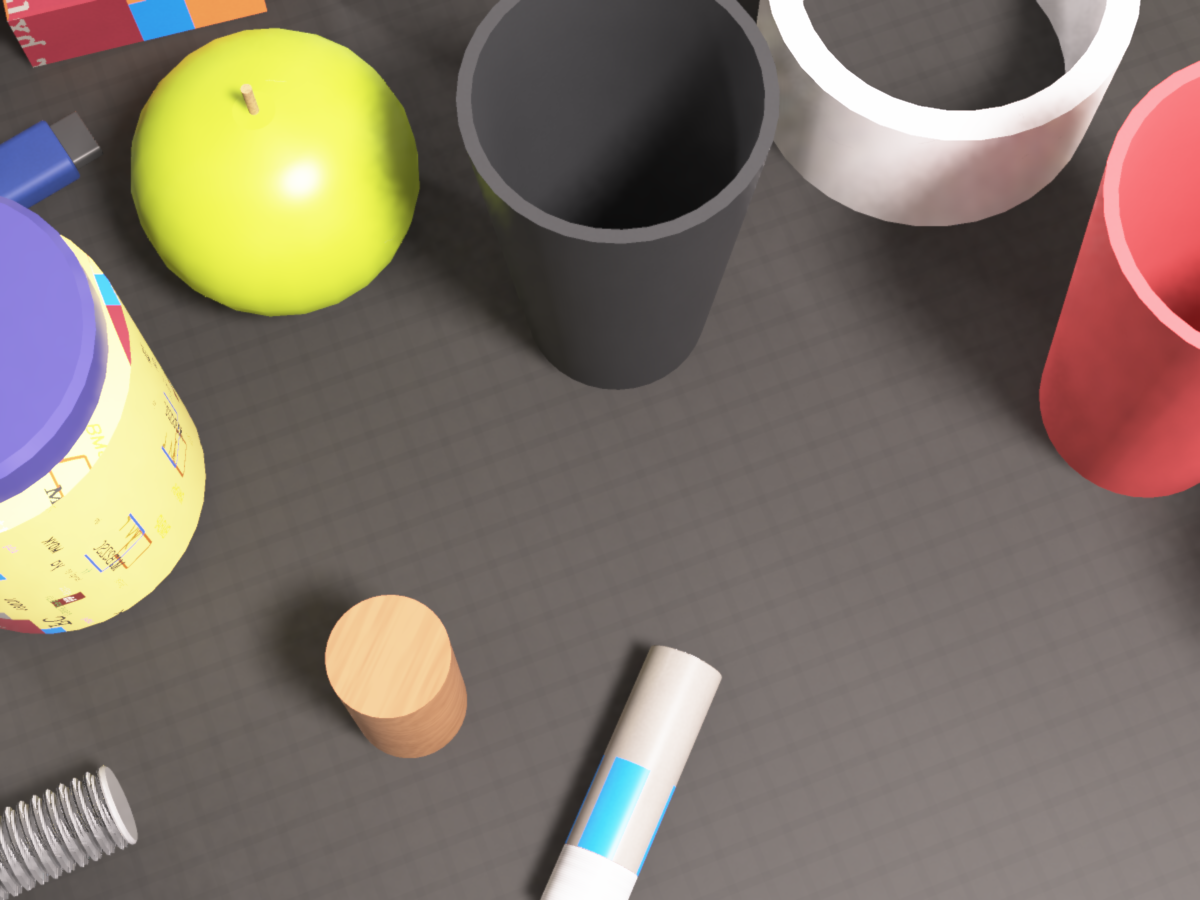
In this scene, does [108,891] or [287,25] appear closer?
[108,891]

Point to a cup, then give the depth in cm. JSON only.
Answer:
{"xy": [617, 159], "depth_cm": 47.9}

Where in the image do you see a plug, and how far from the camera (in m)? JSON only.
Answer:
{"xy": [45, 159], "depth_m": 0.509}

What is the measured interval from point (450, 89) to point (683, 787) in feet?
0.64

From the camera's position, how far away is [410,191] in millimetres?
476

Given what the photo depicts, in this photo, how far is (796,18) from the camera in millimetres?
478

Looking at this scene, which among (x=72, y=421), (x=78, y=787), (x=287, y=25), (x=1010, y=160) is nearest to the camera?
(x=72, y=421)

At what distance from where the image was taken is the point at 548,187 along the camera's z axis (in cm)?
47.8

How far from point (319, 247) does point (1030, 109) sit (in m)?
0.17

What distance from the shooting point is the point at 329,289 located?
0.47 meters

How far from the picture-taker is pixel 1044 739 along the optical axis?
0.47 meters

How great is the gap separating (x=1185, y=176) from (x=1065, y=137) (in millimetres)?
55

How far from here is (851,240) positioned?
20.16 inches

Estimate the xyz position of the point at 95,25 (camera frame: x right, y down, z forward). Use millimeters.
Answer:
(-132, -111, 518)

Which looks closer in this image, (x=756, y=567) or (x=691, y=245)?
(x=691, y=245)

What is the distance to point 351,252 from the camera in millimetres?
465

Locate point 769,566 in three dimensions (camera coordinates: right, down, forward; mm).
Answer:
(42, 29, 485)

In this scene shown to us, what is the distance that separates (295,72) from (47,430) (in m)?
0.12

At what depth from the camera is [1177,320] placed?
0.38 metres
